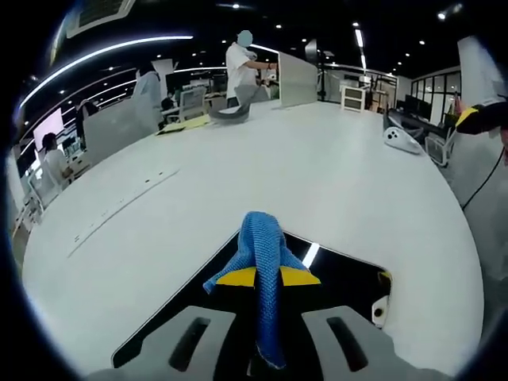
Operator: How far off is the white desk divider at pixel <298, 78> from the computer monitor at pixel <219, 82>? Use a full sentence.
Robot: Between the computer monitor at pixel <219, 82> and the white desk divider at pixel <298, 78>, the distance is 543.6 cm.
